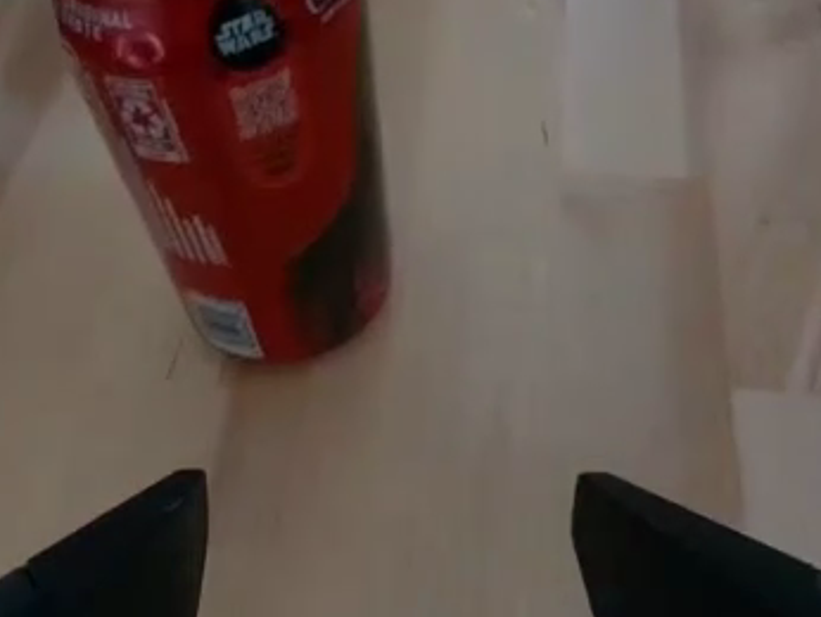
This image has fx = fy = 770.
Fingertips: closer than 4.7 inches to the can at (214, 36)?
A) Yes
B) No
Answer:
A) Yes
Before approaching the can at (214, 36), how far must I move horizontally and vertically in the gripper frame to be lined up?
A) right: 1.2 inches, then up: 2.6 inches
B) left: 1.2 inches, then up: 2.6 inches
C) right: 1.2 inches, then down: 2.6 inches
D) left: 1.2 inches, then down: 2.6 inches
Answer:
B) left: 1.2 inches, then up: 2.6 inches
